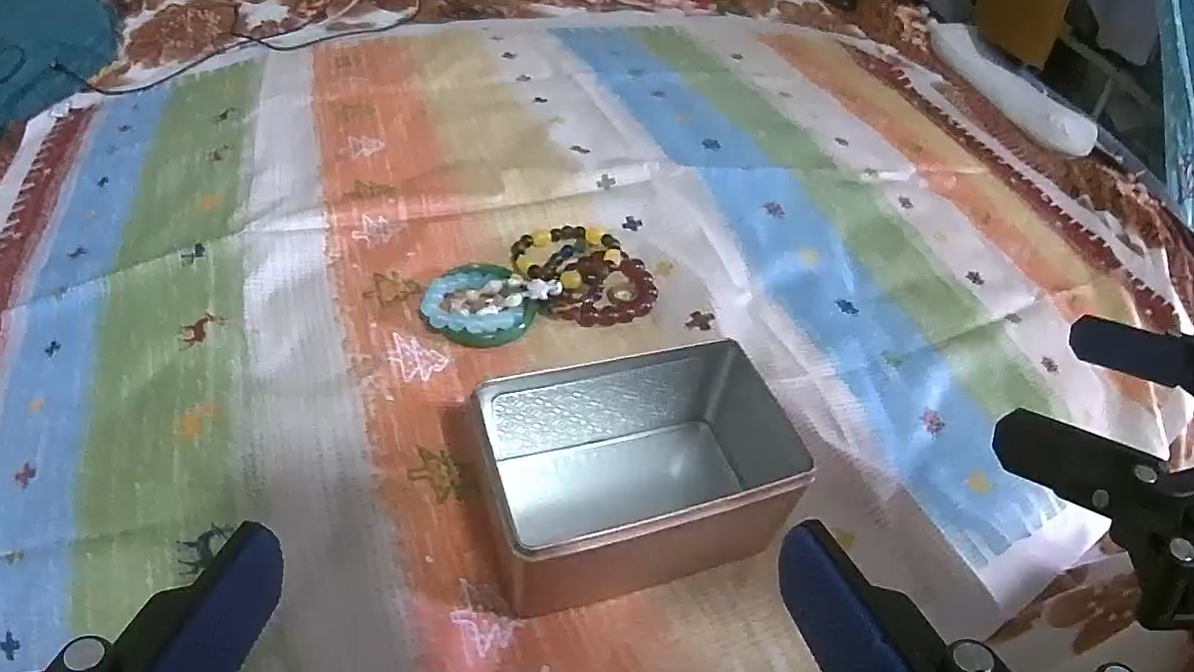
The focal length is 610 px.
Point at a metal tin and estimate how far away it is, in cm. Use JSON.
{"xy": [650, 468], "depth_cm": 32.9}
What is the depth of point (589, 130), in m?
0.564
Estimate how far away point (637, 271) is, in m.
0.436
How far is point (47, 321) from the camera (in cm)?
36.8
